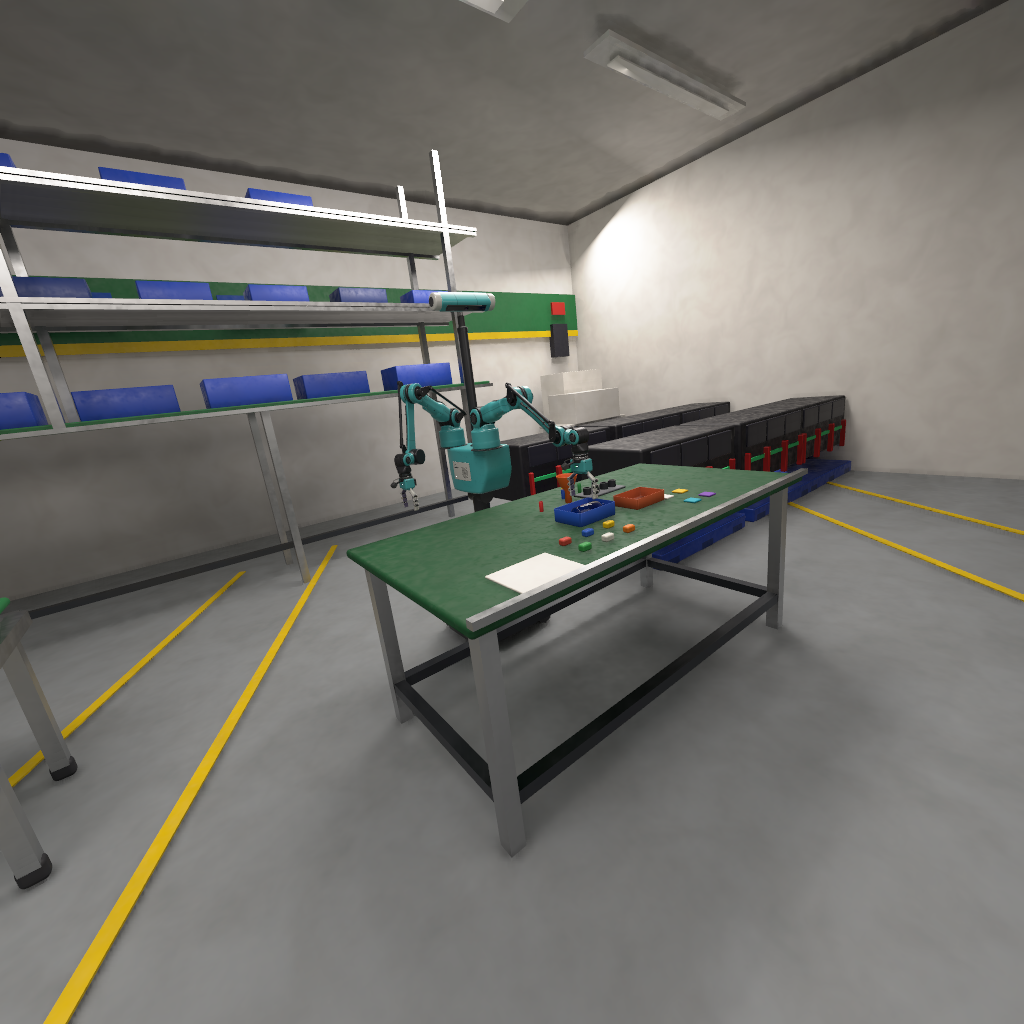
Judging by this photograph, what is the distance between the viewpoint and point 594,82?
443.7cm

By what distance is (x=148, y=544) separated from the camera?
199.17 inches

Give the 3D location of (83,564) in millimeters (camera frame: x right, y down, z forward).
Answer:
(-4496, 551, 4754)

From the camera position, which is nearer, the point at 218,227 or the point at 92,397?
the point at 92,397

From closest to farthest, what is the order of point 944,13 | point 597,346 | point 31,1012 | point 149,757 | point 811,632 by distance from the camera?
point 31,1012 < point 149,757 < point 811,632 < point 944,13 < point 597,346

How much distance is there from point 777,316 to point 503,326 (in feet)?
12.783

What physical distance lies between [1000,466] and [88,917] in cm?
717.2

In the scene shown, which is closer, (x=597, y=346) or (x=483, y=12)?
(x=483, y=12)

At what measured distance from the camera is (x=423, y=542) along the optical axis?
1.900m

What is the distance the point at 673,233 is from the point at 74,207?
21.808ft

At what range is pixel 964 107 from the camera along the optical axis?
416.2 cm

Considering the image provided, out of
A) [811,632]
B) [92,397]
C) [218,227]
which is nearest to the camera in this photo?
[811,632]

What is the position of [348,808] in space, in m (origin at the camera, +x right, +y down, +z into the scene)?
(-0.607, 1.101, 1.682)

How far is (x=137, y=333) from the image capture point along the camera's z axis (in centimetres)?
468.0

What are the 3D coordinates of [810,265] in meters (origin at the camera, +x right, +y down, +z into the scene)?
(3.538, -2.922, 5.370)

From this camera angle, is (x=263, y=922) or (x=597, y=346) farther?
(x=597, y=346)

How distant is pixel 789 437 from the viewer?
182.07 inches

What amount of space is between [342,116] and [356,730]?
5.567m

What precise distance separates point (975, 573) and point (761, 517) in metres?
1.560

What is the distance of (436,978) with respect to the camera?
1.157m

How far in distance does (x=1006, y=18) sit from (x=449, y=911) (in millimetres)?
7389

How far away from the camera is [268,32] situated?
11.204 feet

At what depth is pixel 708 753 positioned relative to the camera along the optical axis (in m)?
1.733
